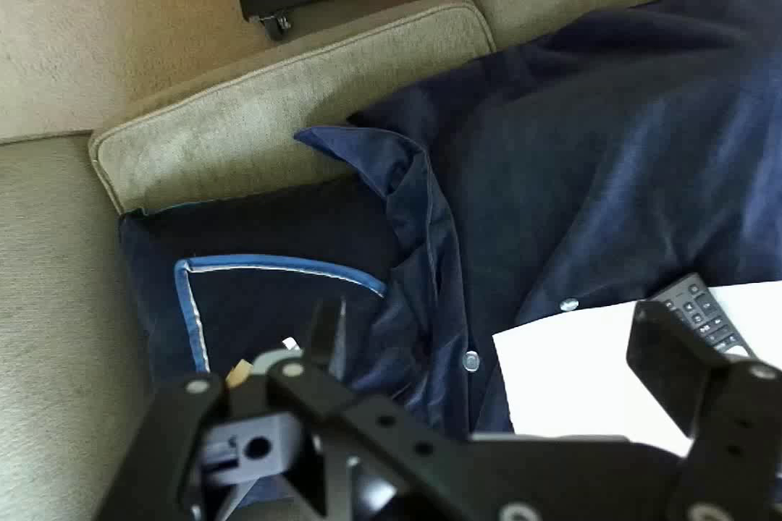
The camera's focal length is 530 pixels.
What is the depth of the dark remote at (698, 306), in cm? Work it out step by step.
Actual size ≈ 8.8 cm
Opposite edges: (670, 285), (748, 345)
Size in pixels = √((748 − 670)² + (345 − 285)²) = 98 px
Distance = focal length × actual size ÷ size in pixels = 530 × 8.8 ÷ 98 = 47.6 cm
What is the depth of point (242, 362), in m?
0.611
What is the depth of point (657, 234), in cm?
51.5
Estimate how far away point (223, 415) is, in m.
0.104
